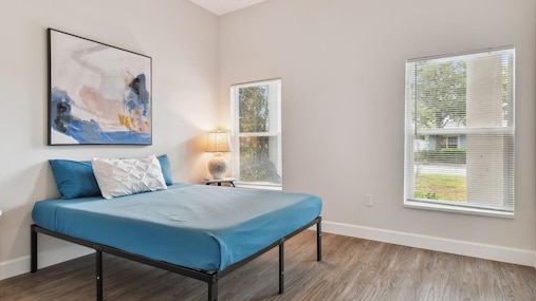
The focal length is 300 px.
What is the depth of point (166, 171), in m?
3.611
